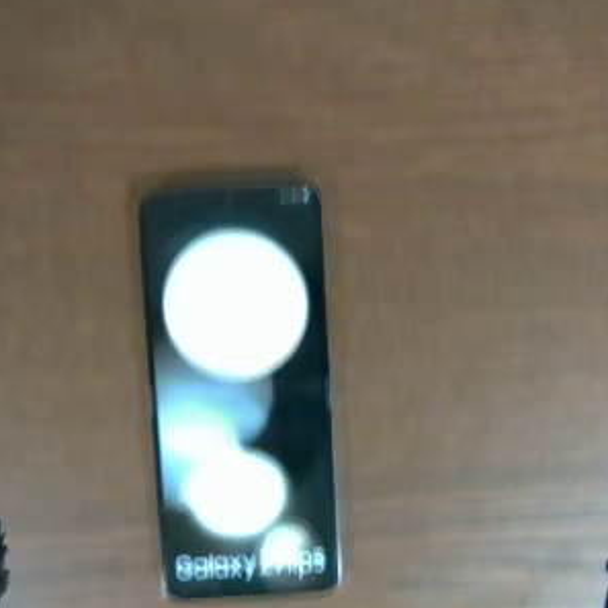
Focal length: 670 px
- object length the phone: 164 mm
- width of the phone in scene: 70 mm
